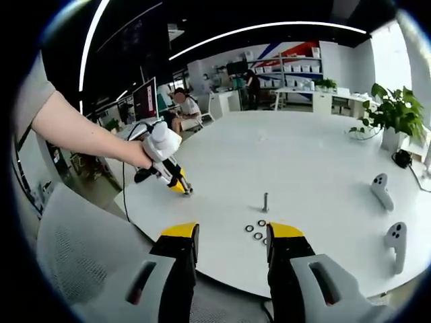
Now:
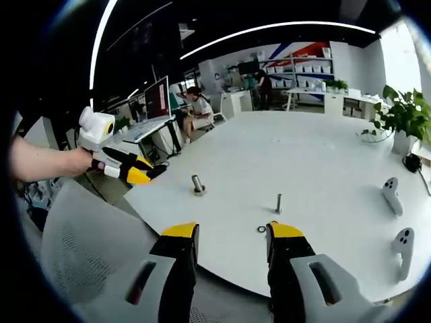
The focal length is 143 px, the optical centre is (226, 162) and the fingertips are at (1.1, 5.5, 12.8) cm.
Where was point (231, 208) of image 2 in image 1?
[219, 209]
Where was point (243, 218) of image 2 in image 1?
[231, 218]
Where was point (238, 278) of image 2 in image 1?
[232, 279]
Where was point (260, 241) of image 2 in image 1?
[250, 240]
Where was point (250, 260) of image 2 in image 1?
[241, 260]
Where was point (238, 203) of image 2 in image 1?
[226, 203]
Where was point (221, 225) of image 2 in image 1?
[210, 226]
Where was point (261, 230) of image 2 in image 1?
[249, 229]
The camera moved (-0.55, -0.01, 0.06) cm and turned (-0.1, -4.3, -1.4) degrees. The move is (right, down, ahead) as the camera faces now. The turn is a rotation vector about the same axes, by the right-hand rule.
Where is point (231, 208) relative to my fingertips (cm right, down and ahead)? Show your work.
Match in image 1: (219, 209)
Lens distortion: small
With the camera's turn undone = (219, 209) rotated by (0.1, 4.3, 1.4) degrees = (229, 209)
Disparity in x = 229 - 231 = -2 px, too small to triangulate
Depth ~ 34.8 cm
Right of the camera ~ 1.1 cm
Down from the camera ~ 11.9 cm
Offset = (right, down, depth) - fingertips = (1.1, 11.9, 34.8) - (1.1, 5.5, 12.8) = (0.0, 6.4, 22.0) cm
Would closing now pinch that exact spot? no
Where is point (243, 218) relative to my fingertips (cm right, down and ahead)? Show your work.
Match in image 1: (231, 218)
Lens distortion: small
With the camera's turn undone = (231, 218) rotated by (0.1, 4.3, 1.4) degrees = (240, 218)
Disparity in x = 240 - 243 = -3 px, too small to triangulate
Depth ~ 31.6 cm
Right of the camera ~ 3.9 cm
Down from the camera ~ 13.3 cm
Offset = (right, down, depth) - fingertips = (3.9, 13.3, 31.6) - (1.1, 5.5, 12.8) = (2.8, 7.8, 18.8) cm
Would closing now pinch that exact spot? no
